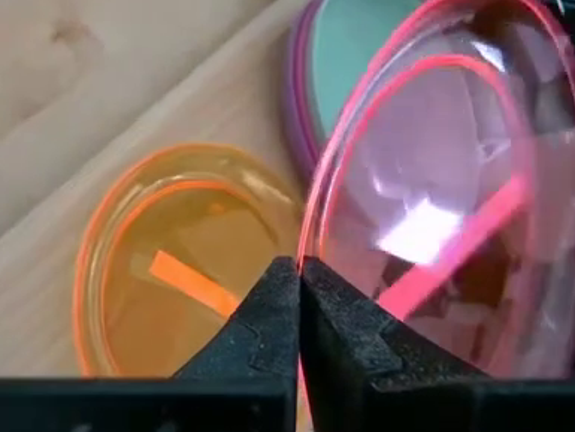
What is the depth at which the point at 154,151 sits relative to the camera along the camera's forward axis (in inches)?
9.23

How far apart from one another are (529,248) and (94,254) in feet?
0.539

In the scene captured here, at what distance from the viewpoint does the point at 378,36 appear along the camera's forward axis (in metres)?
0.356

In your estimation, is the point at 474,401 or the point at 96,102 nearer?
the point at 474,401

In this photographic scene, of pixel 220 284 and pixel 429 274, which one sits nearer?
pixel 429 274

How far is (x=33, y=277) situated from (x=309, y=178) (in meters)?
0.165

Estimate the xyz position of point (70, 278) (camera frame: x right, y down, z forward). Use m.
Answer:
(-0.089, 0.026, 0.193)

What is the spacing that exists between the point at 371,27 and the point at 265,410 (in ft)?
1.152

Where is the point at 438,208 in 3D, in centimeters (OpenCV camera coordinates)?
(4.5, -0.2, 14.9)

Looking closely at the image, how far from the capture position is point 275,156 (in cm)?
29.7

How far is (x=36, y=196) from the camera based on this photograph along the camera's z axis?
0.233m

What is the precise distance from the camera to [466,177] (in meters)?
0.154

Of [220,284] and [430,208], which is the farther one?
[220,284]

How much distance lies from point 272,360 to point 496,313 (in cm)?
12.2

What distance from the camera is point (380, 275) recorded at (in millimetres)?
139

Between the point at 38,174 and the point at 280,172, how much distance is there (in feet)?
0.445

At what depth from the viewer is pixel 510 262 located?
6.46 inches

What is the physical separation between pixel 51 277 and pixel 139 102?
0.138 m

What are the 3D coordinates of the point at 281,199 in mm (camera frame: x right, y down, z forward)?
(-4, -10, 279)

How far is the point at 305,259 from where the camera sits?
10.6 centimetres

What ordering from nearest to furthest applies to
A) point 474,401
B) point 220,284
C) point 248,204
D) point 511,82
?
point 474,401 → point 511,82 → point 220,284 → point 248,204

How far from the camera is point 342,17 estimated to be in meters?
0.322

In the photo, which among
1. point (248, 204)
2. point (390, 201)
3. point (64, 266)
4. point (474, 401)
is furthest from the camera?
point (248, 204)
